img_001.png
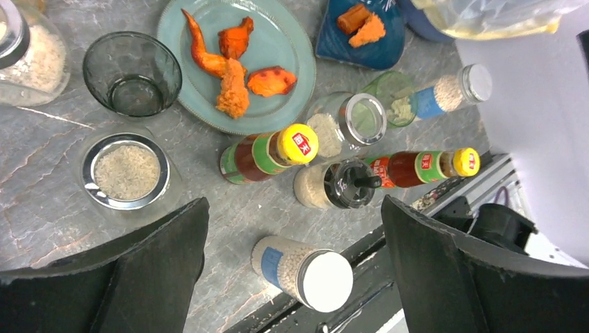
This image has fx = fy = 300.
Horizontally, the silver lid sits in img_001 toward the left.
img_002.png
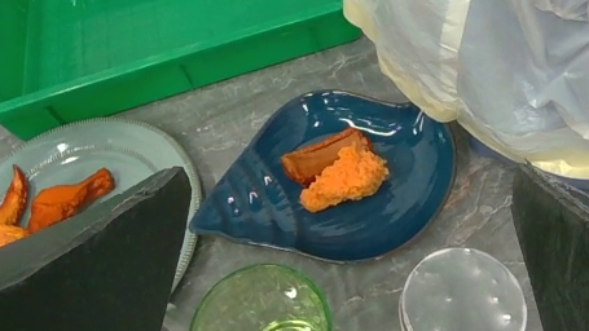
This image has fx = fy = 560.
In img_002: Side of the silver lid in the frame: right.
